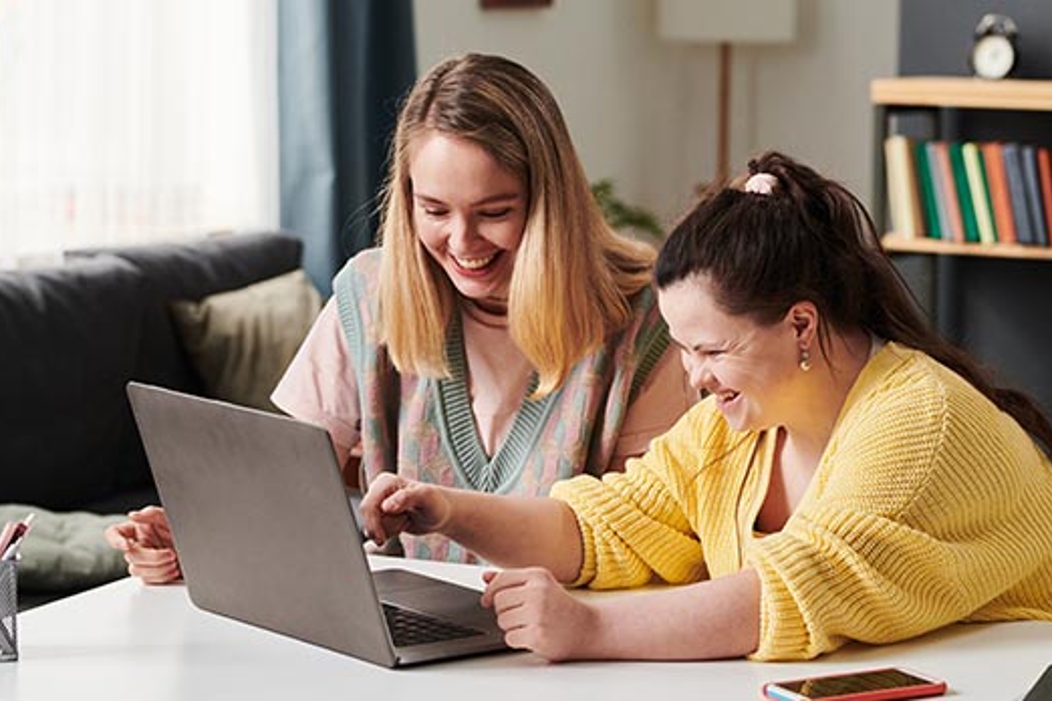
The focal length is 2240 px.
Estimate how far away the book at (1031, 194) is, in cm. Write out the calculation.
Opposite edges: (1026, 145), (1040, 245)
Physical size ~ 19.6 cm
Apparent size = sqrt((1040 - 1026)**2 + (245 - 145)**2) = 101 px
Depth = focal length * physical size / apparent size = 2240 * 19.6 / 101 = 434.7 cm
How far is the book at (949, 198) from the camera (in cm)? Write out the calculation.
Opposite edges: (937, 141), (955, 242)
Physical size ~ 20.4 cm
Apparent size = sqrt((955 - 937)**2 + (242 - 141)**2) = 103 px
Depth = focal length * physical size / apparent size = 2240 * 20.4 / 103 = 443.7 cm
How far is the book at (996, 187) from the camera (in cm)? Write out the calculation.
Opposite edges: (991, 142), (1007, 245)
Physical size ~ 20.4 cm
Apparent size = sqrt((1007 - 991)**2 + (245 - 142)**2) = 104 px
Depth = focal length * physical size / apparent size = 2240 * 20.4 / 104 = 439.4 cm
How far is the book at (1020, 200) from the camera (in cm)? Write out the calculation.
Opposite edges: (1009, 142), (1027, 244)
Physical size ~ 20.2 cm
Apparent size = sqrt((1027 - 1009)**2 + (244 - 142)**2) = 104 px
Depth = focal length * physical size / apparent size = 2240 * 20.2 / 104 = 435.1 cm
